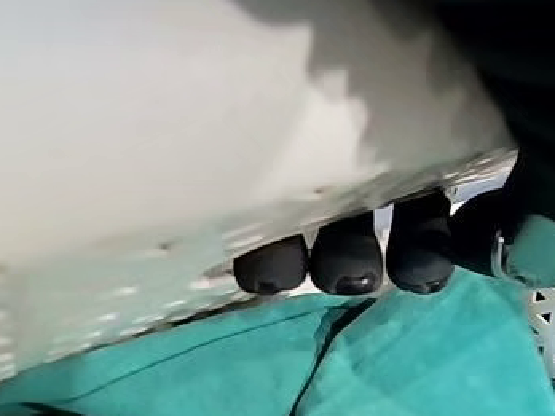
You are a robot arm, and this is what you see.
Query: In three-dimensional space, how far apart are point column 212, row 362 and point column 431, row 62?
Result: 10.2 cm.
Query: Is the camera closer to point column 362, row 198 than to point column 212, row 362? (yes/no)
Result: Yes.
Query: Tell me whether point column 482, row 364 is closer to the camera than point column 201, row 289. (yes/no)
Result: No.
Query: Has point column 273, row 223 got more than 3.4 cm of space between it and the camera? (yes/no)
Result: Yes.
Query: Given point column 318, row 284 and point column 431, row 62, return the one closer to the camera.
Result: Point column 431, row 62.
